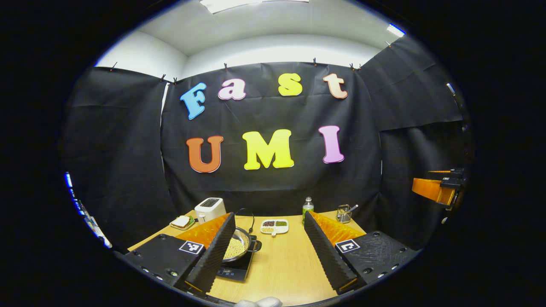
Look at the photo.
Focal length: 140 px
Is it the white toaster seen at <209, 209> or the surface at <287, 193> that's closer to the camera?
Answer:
white toaster seen at <209, 209>
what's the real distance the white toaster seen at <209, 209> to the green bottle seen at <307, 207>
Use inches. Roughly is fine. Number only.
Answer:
20
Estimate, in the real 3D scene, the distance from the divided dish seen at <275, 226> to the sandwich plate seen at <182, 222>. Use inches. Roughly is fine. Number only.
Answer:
22
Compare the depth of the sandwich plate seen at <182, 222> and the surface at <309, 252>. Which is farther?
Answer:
sandwich plate seen at <182, 222>
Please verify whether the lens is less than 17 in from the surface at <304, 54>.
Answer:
no
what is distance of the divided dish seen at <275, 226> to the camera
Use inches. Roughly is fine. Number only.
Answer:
26
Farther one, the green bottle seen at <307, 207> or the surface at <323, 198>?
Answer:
surface at <323, 198>
